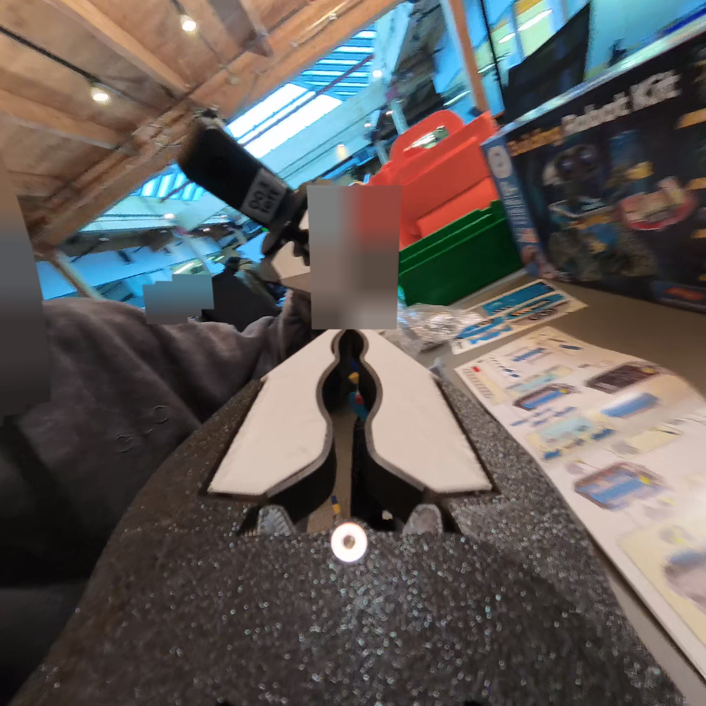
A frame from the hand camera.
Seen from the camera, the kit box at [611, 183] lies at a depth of 28.7 centimetres.
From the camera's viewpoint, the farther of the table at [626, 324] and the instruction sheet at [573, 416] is the table.
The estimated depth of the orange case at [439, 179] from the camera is 67.1 centimetres.
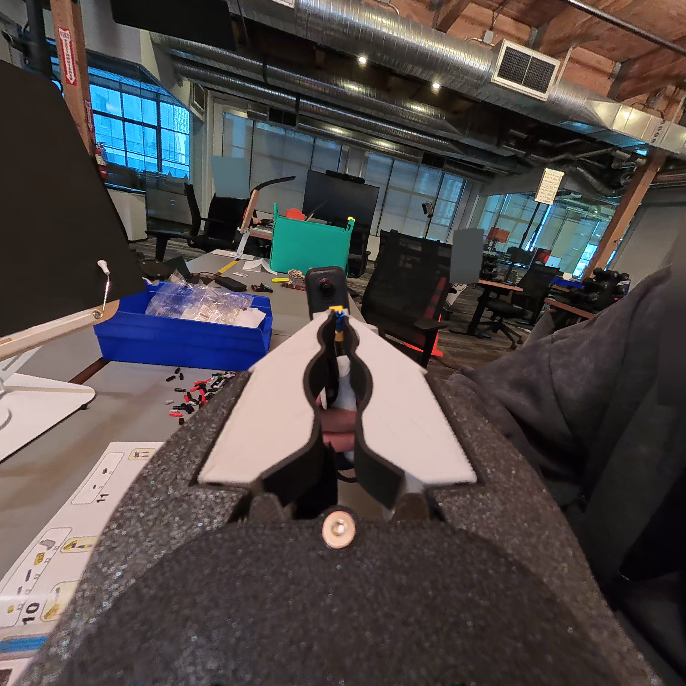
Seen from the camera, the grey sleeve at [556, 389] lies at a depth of 38.8 centimetres.
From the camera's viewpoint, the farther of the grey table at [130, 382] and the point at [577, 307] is the point at [577, 307].
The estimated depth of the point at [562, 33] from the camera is 298.1 centimetres.
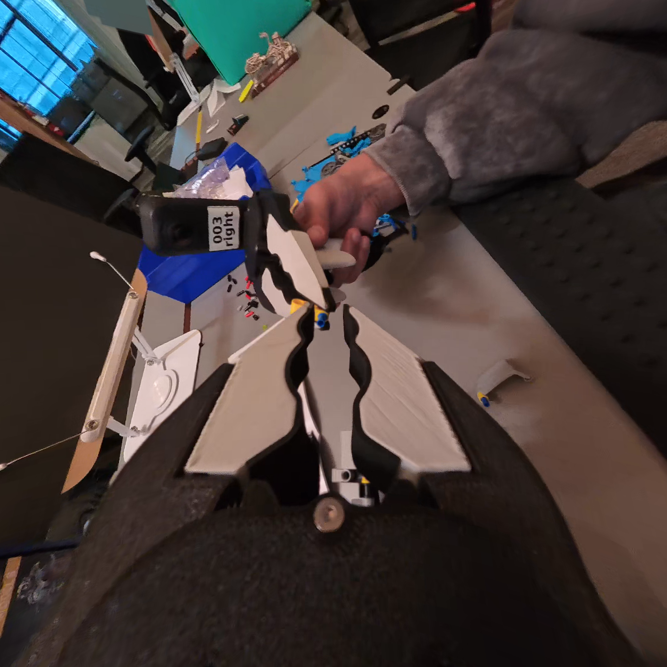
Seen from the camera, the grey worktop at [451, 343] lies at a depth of 29.4 centimetres.
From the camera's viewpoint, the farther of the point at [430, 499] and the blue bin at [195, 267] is the blue bin at [195, 267].
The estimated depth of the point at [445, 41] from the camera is 92.3 centimetres.
